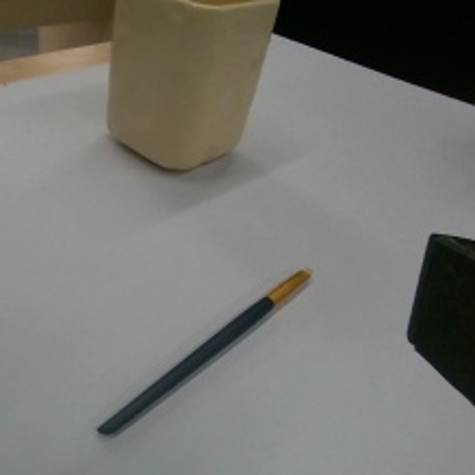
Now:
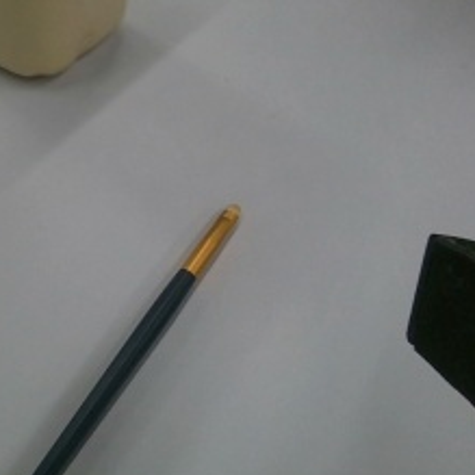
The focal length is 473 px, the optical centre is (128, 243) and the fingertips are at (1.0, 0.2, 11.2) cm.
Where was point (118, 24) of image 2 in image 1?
[231, 150]
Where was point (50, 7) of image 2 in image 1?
[195, 123]
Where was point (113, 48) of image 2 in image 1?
[227, 164]
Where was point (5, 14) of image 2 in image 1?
[163, 122]
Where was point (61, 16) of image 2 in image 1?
[200, 130]
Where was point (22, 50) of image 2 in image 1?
[166, 146]
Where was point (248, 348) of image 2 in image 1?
[308, 361]
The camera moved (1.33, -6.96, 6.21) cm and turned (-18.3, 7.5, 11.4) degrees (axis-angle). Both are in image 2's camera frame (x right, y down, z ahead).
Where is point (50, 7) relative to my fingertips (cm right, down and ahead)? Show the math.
Match in image 1: (195, 123)
Lens distortion: small
Without the rotation = (195, 123) rotated by (18.3, -7.5, -11.4) degrees = (93, -63)
Parallax in y = -63 - 7 = -70 px
Pixels from centre = -63 - 243 = -306 px
Depth = (focal length · move down - pixels from centre · move ahead) / parallax = (473 · (-6.96) - (-306) · 6.21) / (-70) = (-3292.08 - (-1900.26)) / (-70) = -1391.82 / (-70) = 19.9 cm
Right of the camera = (x - centre x) · depth / focal length = (50 - 128) · 19.9 / 473 = -3.3 cm
Down from the camera = (y - centre y) · depth / focal length = (7 - 243) · 19.9 / 473 = -9.9 cm
Offset = (right, down, depth) - fingertips = (-3.3, -9.9, 19.9) - (1.0, 0.2, 11.2) = (-4.3, -10.1, 8.7) cm
Between the fingers? no
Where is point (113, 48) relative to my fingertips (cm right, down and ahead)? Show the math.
Match in image 1: (227, 164)
Lens distortion: small
Without the rotation = (227, 164) rotated by (18.3, -7.5, -11.4) degrees = (136, -17)
Parallax in y = -17 - 48 = -65 px
Pixels from centre = -17 - 243 = -260 px
Depth = (focal length · move down - pixels from centre · move ahead) / parallax = (473 · (-6.96) - (-260) · 6.21) / (-65) = (-3292.08 - (-1614.6)) / (-65) = -1677.48 / (-65) = 25.8 cm
Right of the camera = (x - centre x) · depth / focal length = (113 - 128) · 25.8 / 473 = -0.8 cm
Down from the camera = (y - centre y) · depth / focal length = (48 - 243) · 25.8 / 473 = -10.6 cm
Offset = (right, down, depth) - fingertips = (-0.8, -10.6, 25.8) - (1.0, 0.2, 11.2) = (-1.8, -10.8, 14.6) cm
Between the fingers? no
